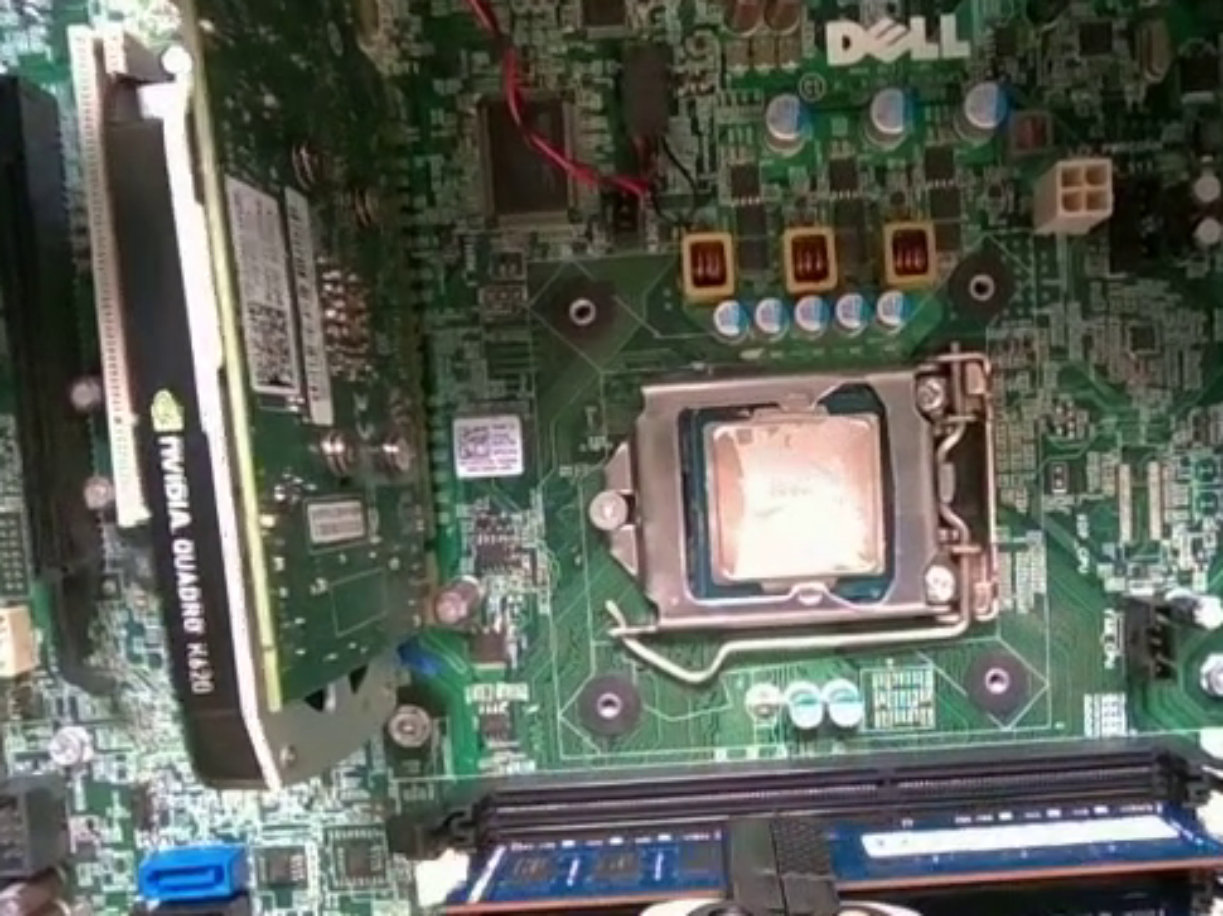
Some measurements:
Please report the distance between the lens and the processor socket at <785, 498>. I need it in millimetres. No need to be exact.
185mm
What would a ruler say the processor socket at <785, 498> is, lengthwise? I need it in millimetres. No need to be exact.
75mm
depth from camera for the small white connector at <1078, 185>
I need it in millimetres. No need to be exact.
174mm
I'm curious how wide the small white connector at <1078, 185> is. I need it in millimetres. No need to be exact.
13mm
I'd like to know the width of the processor socket at <785, 498>. I need it in millimetres. No need to be exact.
46mm
What's the straight distance from the small white connector at <1078, 185> over to the processor socket at <785, 498>? I need it in millimetres. No need to be exact.
75mm
